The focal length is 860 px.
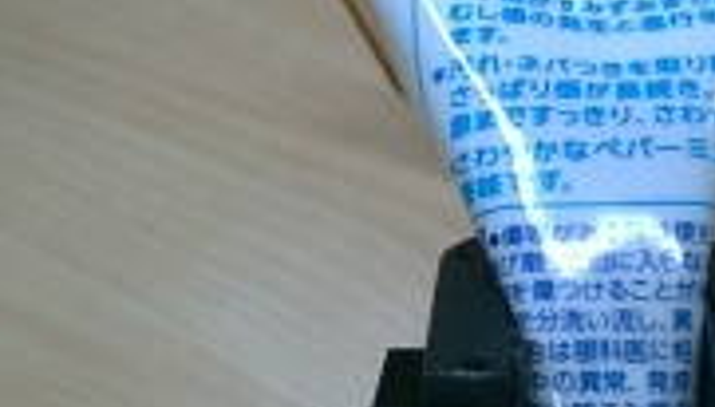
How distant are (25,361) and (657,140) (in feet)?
0.813

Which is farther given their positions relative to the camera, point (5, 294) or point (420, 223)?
point (5, 294)

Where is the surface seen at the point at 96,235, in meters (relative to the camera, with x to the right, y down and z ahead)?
(-0.085, 0.011, 0.310)

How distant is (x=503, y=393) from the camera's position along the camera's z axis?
76 millimetres

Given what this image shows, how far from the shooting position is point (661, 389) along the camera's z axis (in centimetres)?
8.2

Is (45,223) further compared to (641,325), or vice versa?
(45,223)

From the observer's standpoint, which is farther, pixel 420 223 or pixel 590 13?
pixel 420 223

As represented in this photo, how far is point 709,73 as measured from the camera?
8.6 centimetres

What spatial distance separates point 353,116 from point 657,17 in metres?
0.220

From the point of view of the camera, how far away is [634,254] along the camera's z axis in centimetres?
8.4

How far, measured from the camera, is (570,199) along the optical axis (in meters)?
0.086

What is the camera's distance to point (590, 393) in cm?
8.3

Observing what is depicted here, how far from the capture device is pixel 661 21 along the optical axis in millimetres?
88

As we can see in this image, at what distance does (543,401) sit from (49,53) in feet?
1.092

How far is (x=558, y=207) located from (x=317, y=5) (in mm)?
271

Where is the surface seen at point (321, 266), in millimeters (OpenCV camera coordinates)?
(-10, 20, 273)

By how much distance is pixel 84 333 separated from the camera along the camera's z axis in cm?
28.7

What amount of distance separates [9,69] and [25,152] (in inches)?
1.94

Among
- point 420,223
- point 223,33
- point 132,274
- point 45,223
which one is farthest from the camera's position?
point 223,33

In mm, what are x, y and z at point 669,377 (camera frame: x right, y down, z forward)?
(31, 18, 82)

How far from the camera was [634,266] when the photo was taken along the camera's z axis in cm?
8.4

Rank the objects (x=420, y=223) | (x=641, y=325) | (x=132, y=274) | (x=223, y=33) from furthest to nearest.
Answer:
(x=223, y=33) → (x=132, y=274) → (x=420, y=223) → (x=641, y=325)

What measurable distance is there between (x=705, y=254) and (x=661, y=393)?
0.050 feet
